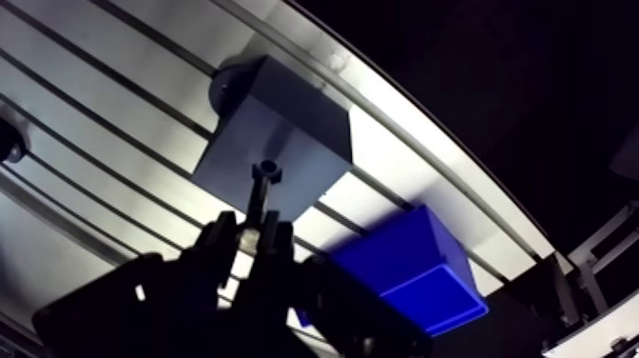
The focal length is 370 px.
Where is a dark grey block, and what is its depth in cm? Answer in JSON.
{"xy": [284, 126], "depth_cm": 19.9}
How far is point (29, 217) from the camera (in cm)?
34.8
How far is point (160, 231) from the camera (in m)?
0.36
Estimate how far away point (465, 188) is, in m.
0.32
